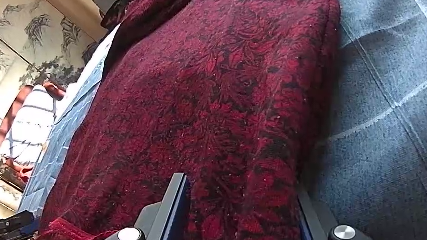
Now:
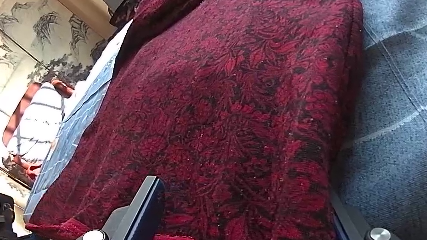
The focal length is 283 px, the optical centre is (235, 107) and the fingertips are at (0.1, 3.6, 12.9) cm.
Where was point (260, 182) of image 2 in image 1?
[235, 179]
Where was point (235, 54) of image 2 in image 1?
[215, 55]
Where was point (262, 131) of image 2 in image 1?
[238, 130]
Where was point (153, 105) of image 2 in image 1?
[137, 106]
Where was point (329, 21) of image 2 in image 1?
[304, 21]
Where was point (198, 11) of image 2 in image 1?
[184, 12]
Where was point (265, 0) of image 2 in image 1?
[247, 0]
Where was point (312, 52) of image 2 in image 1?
[286, 51]
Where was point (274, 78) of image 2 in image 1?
[251, 77]
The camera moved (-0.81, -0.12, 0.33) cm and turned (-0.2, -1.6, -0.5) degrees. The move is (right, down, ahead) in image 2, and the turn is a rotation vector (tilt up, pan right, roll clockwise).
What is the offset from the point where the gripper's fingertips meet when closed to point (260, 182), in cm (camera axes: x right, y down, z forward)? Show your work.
Match in image 1: (235, 179)
Lens distortion: small
With the camera's turn undone = (235, 179) rotated by (0.2, 1.6, 0.5) degrees = (242, 178)
Shift in x = 242 − 260 = -18 px
Pixels from centre = 242 − 235 = 7 px
Depth = (focal length × move right − pixels from centre × move ahead) ÷ shift = (283 × (-0.81) − 7 × 0.33) ÷ (-18) = (-229.23 − 2.31) ÷ (-18) = -231.54 ÷ (-18) = 12.9 cm
Right of the camera = (x − centre x) × depth ÷ focal length = (260 − 235) × 12.9 ÷ 283 = 1.1 cm
Down from the camera = (y − centre y) × depth ÷ focal length = (182 − 107) × 12.9 ÷ 283 = 3.4 cm
Offset = (right, down, depth) − fingertips = (1.1, 3.4, 12.9) − (0.1, 3.6, 12.9) = (1.0, -0.2, 0.0) cm
Is that point where the fingertips would close? yes
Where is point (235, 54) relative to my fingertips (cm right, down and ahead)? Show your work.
Match in image 1: (215, 55)
Lens distortion: small
With the camera's turn undone = (215, 55) rotated by (0.2, 1.6, 0.5) degrees = (223, 54)
Shift in x = 223 − 235 = -12 px
Pixels from centre = 223 − 235 = -12 px
Depth = (focal length × move right − pixels from centre × move ahead) ÷ shift = (283 × (-0.81) − (-12) × 0.33) ÷ (-12) = (-229.23 − (-3.96)) ÷ (-12) = -225.27 ÷ (-12) = 18.8 cm
Right of the camera = (x − centre x) × depth ÷ focal length = (235 − 235) × 18.8 ÷ 283 = 0.0 cm
Down from the camera = (y − centre y) × depth ÷ focal length = (54 − 107) × 18.8 ÷ 283 = -3.5 cm
Offset = (right, down, depth) − fingertips = (0.0, -3.5, 18.8) − (0.1, 3.6, 12.9) = (-0.1, -7.1, 5.9) cm
Is that point where the fingertips would close? no
